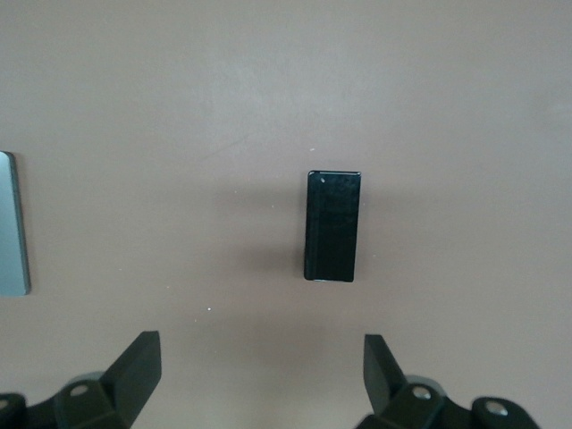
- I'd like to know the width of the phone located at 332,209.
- 6.9 cm.
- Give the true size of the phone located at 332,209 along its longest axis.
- 15.4 cm.
